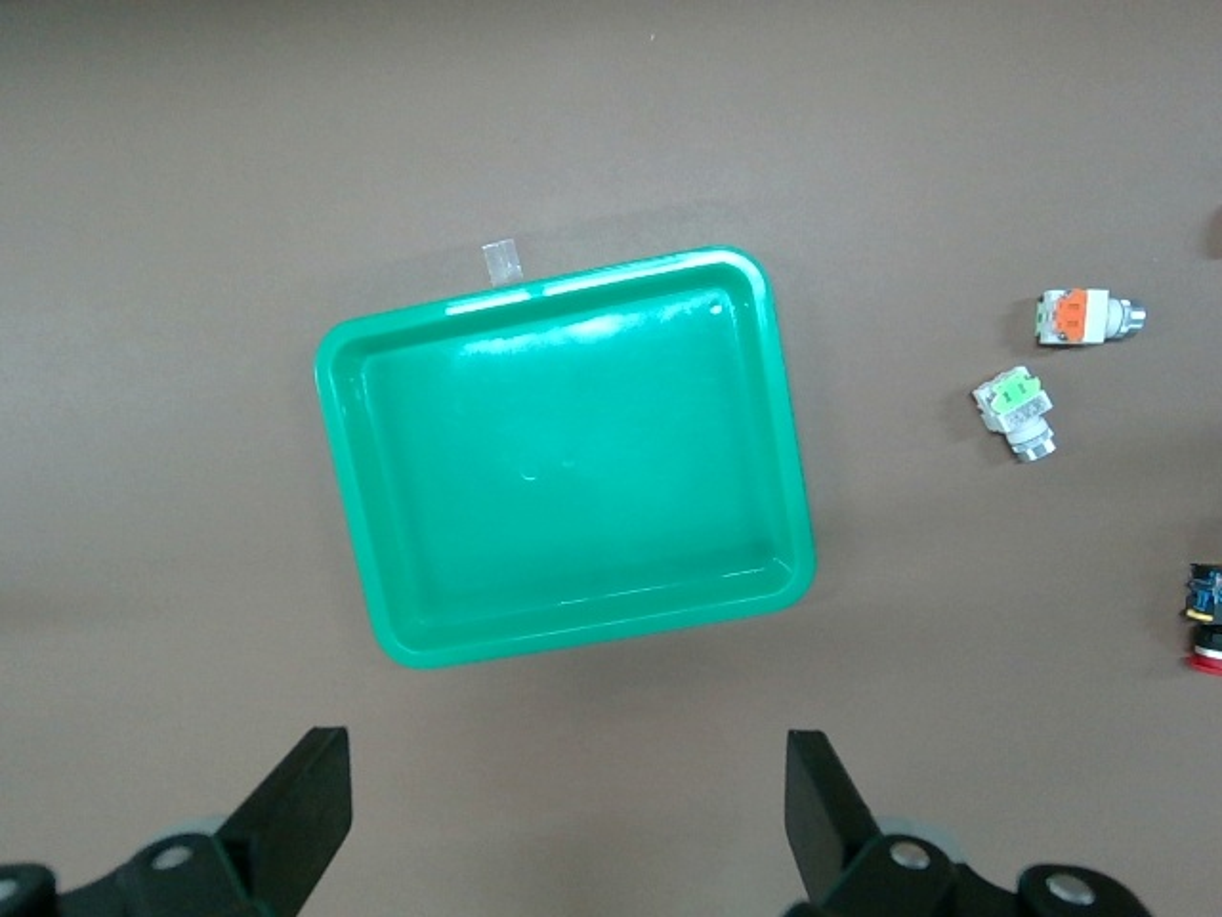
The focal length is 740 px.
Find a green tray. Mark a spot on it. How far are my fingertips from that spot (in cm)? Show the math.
Where the fingertips would meet: pixel (570, 746), depth: about 16.4 cm
Green tray: pixel (566, 449), depth: about 56.2 cm
Forward = object depth - fingertip depth = 56.2 - 16.4 = 39.8 cm
Right of the fingertips: about -2.8 cm
Down from the fingertips: about -7.5 cm
Straight-line distance = sqrt(forward^2 + right^2 + down^2) = sqrt(39.8^2 + (-2.8)^2 + (-7.5)^2) = 40.6 cm
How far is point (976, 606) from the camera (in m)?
0.567
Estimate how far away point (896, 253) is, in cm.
53.2
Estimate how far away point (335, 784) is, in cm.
14.4
